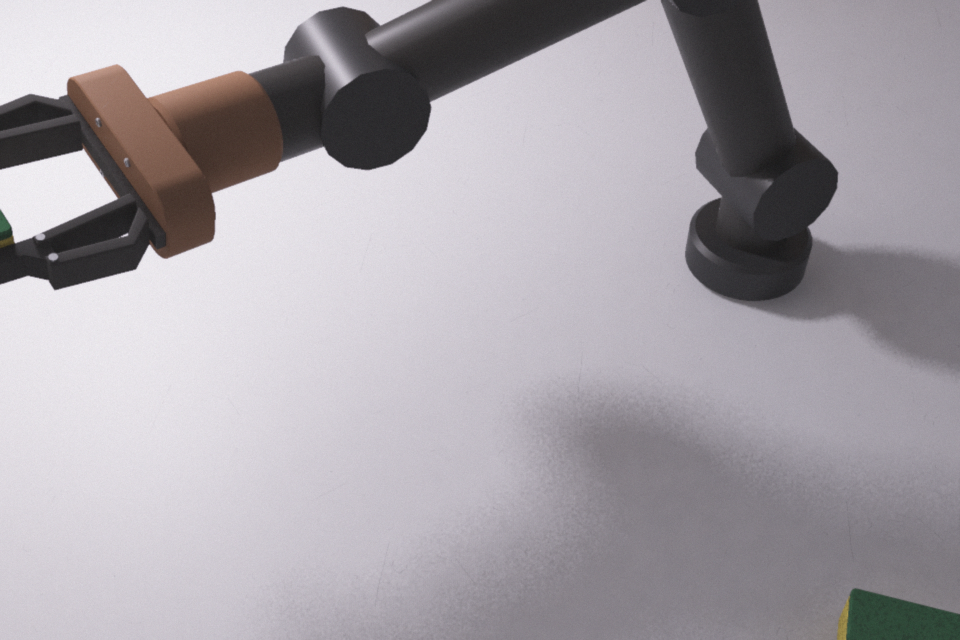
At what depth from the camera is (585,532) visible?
719 millimetres

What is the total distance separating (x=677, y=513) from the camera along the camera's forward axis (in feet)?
2.391

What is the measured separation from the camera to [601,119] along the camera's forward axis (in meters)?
1.034

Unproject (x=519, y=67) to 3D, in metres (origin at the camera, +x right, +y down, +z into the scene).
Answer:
(0.039, -0.246, 1.094)

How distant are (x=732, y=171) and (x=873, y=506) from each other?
0.822ft

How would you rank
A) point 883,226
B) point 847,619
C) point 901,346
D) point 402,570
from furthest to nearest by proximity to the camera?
point 883,226 > point 901,346 > point 402,570 > point 847,619

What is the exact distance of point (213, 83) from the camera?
2.116ft

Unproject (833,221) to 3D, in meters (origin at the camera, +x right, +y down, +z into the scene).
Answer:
(0.294, -0.082, 0.932)

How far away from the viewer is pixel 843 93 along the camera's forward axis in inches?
41.83

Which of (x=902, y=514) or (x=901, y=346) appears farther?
(x=901, y=346)

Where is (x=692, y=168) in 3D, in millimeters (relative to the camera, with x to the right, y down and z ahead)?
(186, -133, 982)

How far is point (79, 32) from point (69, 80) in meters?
0.556

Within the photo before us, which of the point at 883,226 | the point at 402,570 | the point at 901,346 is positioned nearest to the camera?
the point at 402,570

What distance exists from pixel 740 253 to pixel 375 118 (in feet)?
1.049

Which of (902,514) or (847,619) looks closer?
(847,619)

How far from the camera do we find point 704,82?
727 millimetres

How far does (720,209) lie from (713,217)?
27 millimetres

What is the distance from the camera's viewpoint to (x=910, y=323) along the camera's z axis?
849 mm

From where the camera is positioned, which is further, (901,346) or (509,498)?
(901,346)

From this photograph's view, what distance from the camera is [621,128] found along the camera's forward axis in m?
1.024

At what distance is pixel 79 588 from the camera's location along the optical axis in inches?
27.19

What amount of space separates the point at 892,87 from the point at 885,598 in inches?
23.34

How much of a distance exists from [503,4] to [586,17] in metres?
0.050
